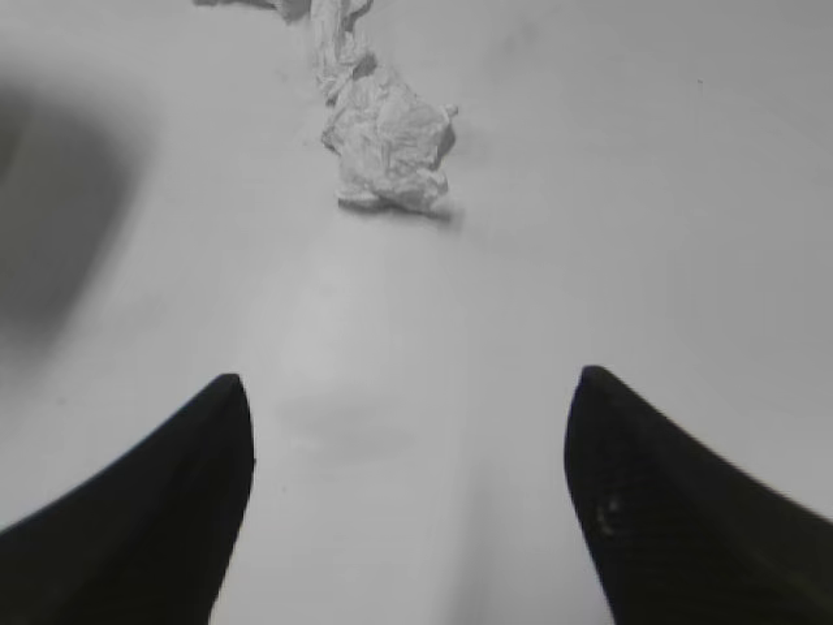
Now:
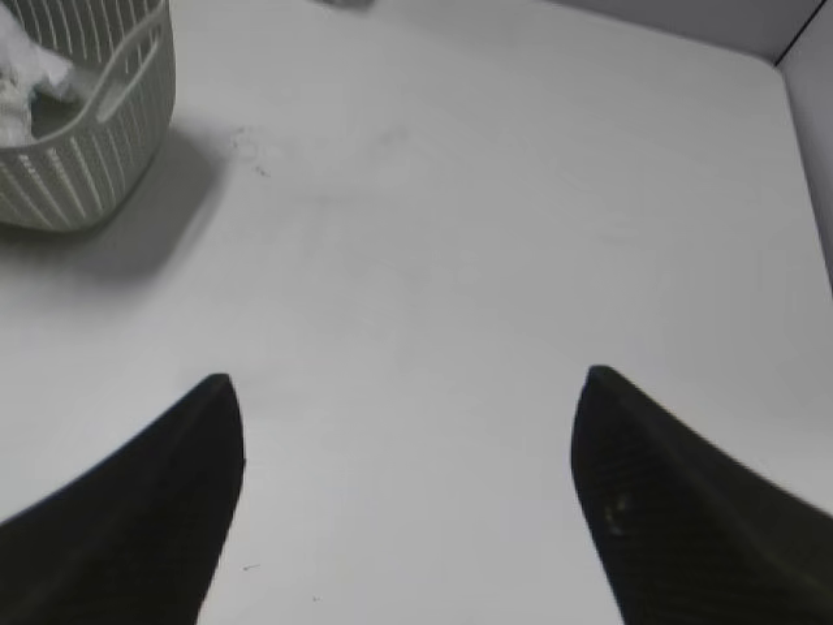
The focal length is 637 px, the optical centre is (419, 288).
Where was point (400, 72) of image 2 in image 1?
out of view
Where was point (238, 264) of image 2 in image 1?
[303, 248]
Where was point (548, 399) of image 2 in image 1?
[713, 426]
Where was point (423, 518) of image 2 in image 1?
[549, 594]
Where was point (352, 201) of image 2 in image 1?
[438, 134]
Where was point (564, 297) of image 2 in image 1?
[741, 266]
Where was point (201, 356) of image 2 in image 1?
[271, 381]
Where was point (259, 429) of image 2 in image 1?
[347, 477]
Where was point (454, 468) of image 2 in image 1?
hidden
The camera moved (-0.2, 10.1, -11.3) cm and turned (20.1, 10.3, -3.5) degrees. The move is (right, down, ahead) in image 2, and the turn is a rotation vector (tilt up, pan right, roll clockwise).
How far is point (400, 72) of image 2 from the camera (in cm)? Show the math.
Same point in image 1: out of view, so can't triangulate
Estimated depth ≈ 54.9 cm
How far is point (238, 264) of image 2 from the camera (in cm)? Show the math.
Same point in image 1: (303, 248)
Lens distortion: small
Without the rotation = (303, 248) rotated by (-20.1, -10.3, 3.5) degrees = (167, 470)
Disparity in y = 470 - 264 = 206 px
Pixels from centre = 470 - 288 = 182 px
Depth = (focal length * move down - pixels from centre * move ahead) / disparity = (637 * 10.1 - 182 * (-11.3)) / 206 = (6433.7 - (-2056.6)) / 206 = 8490.3 / 206 = 41.2 cm
